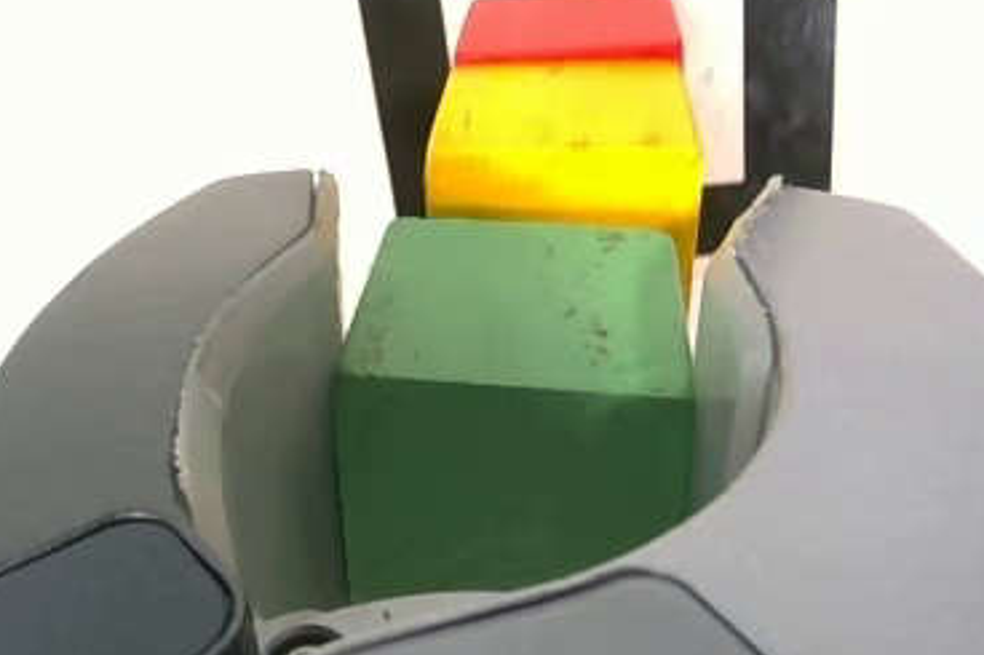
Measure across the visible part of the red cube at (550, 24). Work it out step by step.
Physical span: about 4.0 cm
Edges: (463, 26), (677, 23)
Span in the image = sqrt((677 - 463)^2 + (26 - 23)^2) = 214 px
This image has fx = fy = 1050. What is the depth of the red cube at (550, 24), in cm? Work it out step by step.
Distance from the camera = focal length * physical span / span in the image = 1050 * 4.0 / 214 = 19.6 cm
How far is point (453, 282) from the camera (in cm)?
13.1
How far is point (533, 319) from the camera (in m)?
0.124
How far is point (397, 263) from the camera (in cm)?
13.5
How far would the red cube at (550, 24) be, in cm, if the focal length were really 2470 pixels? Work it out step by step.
Distance from the camera = focal length * physical span / span in the image = 2470 * 4.0 / 214 = 46.2 cm
